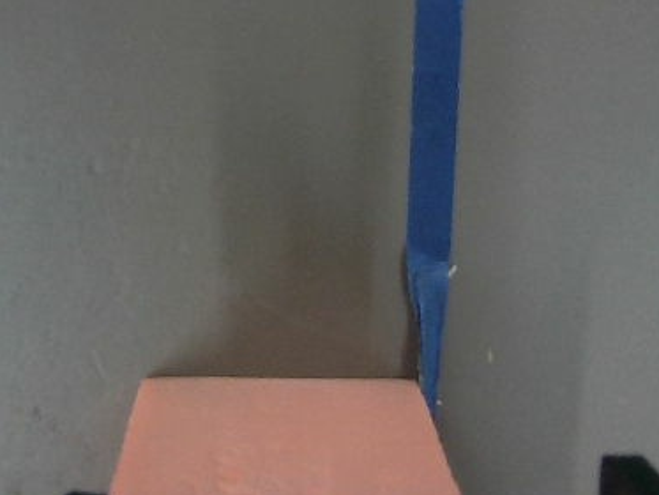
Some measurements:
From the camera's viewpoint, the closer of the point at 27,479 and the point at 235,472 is the point at 235,472.
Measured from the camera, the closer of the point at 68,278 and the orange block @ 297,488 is the orange block @ 297,488.
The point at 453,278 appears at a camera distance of 18.3 centimetres.
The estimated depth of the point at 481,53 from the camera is 17.0 centimetres.
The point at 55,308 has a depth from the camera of 17.8 centimetres.
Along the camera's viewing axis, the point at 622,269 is 18.5 centimetres out.
